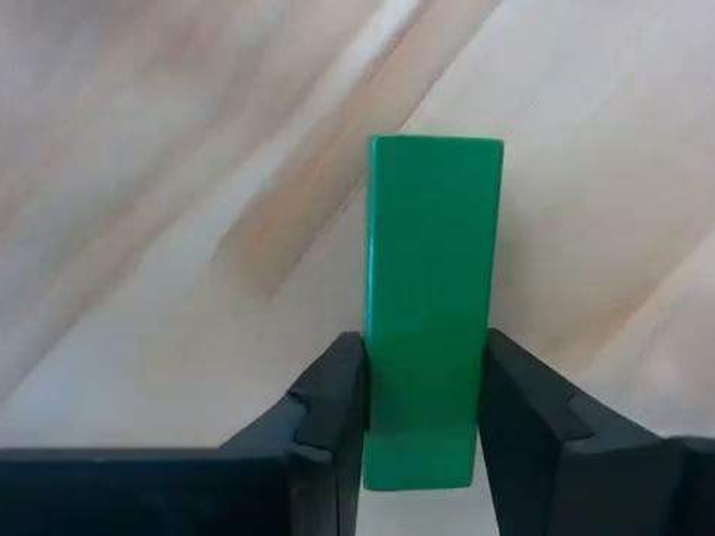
(1) Where along the depth axis is the green bar at <434, 173>, counting from the camera (inches)?
Solution: 3.4 inches
(2) 1.8 inches wide hole, the green bar at <434, 173> pass or not
True or false?
Solution: True
(3) What does the green bar at <434, 173> measure lengthwise (inches)?
Solution: 2.7 inches
